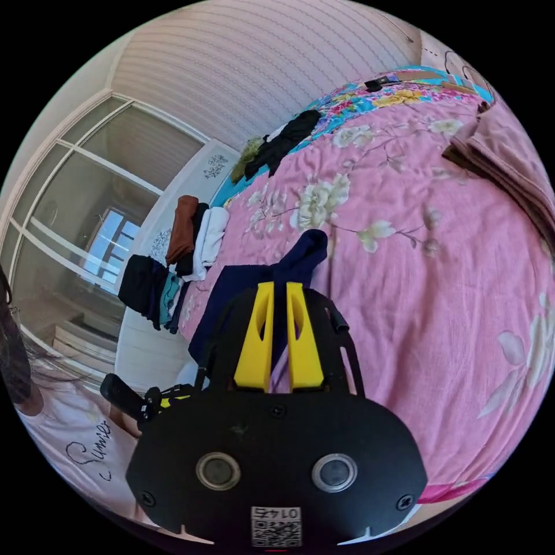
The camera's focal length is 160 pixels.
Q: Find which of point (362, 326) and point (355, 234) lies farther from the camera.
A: Point (355, 234)
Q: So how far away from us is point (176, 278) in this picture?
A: 0.726m
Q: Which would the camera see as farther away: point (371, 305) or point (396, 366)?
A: Point (371, 305)
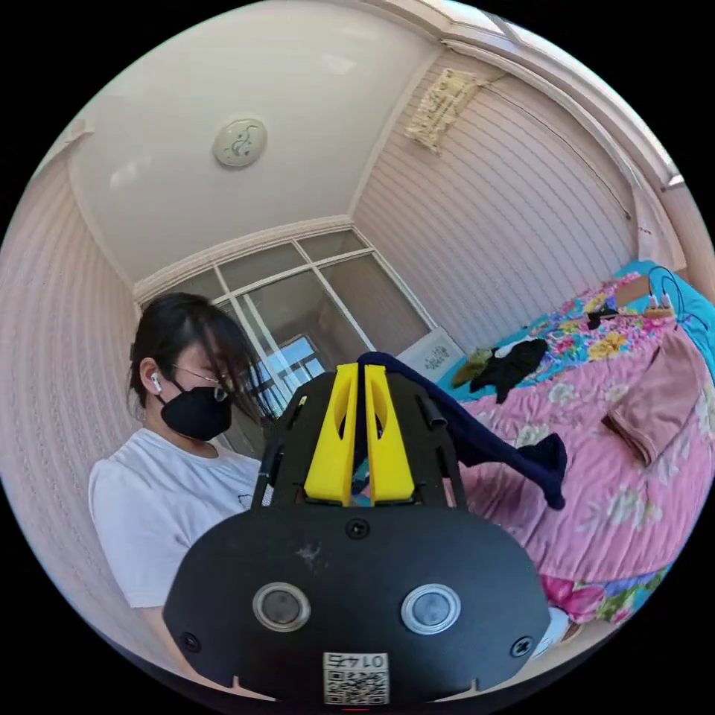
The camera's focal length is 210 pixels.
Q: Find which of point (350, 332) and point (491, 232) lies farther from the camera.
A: Point (350, 332)
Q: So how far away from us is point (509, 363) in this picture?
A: 1.133m
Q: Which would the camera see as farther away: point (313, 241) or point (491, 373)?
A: Point (313, 241)
